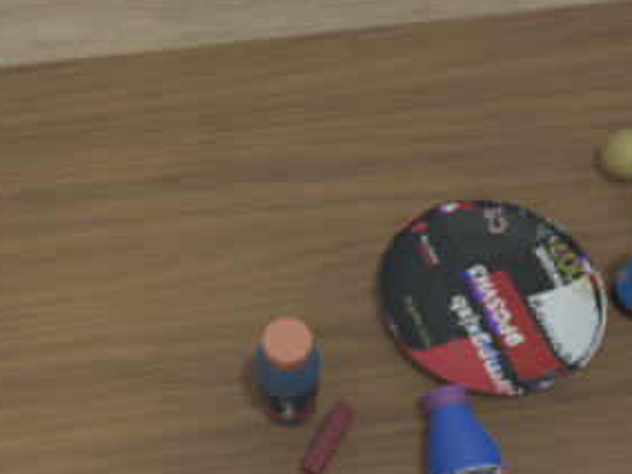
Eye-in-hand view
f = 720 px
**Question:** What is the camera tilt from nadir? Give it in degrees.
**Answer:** 33°

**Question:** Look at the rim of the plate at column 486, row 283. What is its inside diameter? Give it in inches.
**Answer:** 7 in

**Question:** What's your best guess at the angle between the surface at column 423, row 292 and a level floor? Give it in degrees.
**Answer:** 0°

